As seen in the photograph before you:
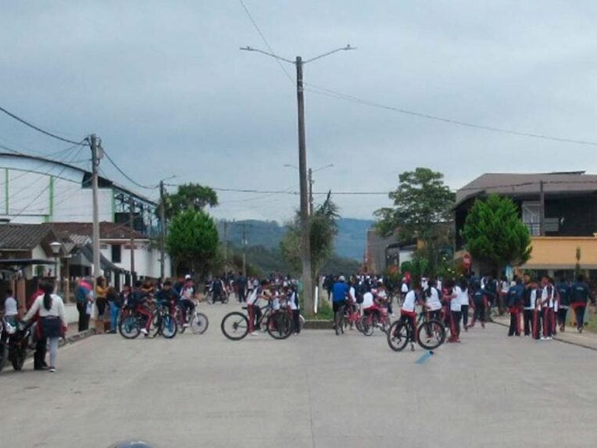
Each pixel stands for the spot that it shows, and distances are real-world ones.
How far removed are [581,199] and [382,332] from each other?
36.0m

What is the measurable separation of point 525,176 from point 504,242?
21.4 meters

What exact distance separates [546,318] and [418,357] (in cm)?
863

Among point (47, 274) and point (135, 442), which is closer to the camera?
point (135, 442)

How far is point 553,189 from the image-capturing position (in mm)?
64943

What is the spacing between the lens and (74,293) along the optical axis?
42.5 metres

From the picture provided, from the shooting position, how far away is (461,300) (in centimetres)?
2895

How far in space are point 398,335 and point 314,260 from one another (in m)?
33.5

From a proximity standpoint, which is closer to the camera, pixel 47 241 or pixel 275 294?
pixel 275 294

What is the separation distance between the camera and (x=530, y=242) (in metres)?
52.8

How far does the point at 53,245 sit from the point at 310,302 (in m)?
9.55

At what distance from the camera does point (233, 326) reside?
2847cm

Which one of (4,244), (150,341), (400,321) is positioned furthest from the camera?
(4,244)

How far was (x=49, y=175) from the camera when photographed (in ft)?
263

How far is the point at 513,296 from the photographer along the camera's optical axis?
3148 centimetres

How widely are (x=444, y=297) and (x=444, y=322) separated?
68 centimetres

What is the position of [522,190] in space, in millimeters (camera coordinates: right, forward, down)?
(14033, 66857, -2096)

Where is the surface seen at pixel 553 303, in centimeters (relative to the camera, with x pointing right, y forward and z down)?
(721, 3003, 223)

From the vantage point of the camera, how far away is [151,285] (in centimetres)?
3272

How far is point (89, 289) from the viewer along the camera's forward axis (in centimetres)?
3374

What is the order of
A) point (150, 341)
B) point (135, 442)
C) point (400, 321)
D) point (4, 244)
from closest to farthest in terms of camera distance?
1. point (135, 442)
2. point (400, 321)
3. point (150, 341)
4. point (4, 244)

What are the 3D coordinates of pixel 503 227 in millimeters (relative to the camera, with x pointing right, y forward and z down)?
(9819, 51051, 186)

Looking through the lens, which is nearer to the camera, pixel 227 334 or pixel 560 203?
pixel 227 334
